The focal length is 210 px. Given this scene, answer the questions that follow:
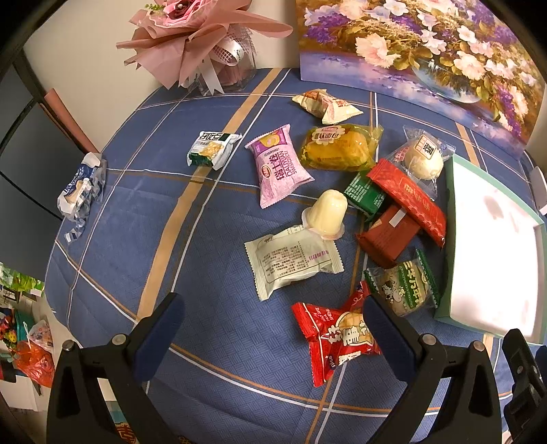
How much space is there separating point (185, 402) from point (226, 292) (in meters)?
0.15

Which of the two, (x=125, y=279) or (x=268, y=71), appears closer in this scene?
(x=125, y=279)

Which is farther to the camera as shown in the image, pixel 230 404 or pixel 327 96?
pixel 327 96

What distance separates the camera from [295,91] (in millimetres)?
380

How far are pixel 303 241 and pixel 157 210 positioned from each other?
9.03 inches

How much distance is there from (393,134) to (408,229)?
20.6cm

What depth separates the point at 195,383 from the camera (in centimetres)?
18.5

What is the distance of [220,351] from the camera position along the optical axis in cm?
19.9

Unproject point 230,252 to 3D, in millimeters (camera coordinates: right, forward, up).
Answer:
(-50, 246, -21)

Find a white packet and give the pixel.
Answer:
[291,261]

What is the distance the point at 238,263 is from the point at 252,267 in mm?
18

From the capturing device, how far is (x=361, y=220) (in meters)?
0.24

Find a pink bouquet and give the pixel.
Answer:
(199,38)

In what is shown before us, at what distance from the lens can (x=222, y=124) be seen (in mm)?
362

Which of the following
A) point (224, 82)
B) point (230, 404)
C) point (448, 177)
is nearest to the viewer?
point (230, 404)

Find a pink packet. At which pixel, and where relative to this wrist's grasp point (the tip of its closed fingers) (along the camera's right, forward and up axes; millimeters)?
[280, 164], offset (11, 141, 129)

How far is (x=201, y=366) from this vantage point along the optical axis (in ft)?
0.63

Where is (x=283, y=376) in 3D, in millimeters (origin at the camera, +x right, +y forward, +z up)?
(12, 181, -146)

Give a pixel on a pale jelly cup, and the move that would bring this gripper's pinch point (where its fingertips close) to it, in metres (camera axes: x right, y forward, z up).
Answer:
(326, 213), offset (0.058, 0.086, 0.057)

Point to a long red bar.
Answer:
(408, 197)

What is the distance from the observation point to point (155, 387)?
183mm

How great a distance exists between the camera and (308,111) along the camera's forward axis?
33.7cm

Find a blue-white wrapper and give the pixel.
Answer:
(80, 192)
